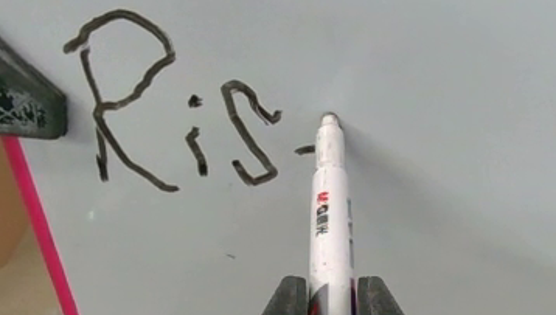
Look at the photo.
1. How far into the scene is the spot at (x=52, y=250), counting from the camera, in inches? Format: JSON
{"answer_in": 9.7}
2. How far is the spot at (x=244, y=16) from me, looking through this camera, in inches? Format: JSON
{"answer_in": 7.5}
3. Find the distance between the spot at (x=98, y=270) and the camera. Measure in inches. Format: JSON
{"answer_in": 9.7}
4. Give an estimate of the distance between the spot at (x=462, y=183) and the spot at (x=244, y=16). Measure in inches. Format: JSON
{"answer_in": 3.2}
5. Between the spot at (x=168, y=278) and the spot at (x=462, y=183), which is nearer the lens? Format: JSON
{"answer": "spot at (x=462, y=183)"}
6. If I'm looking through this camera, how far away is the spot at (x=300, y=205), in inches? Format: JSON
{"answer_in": 8.6}
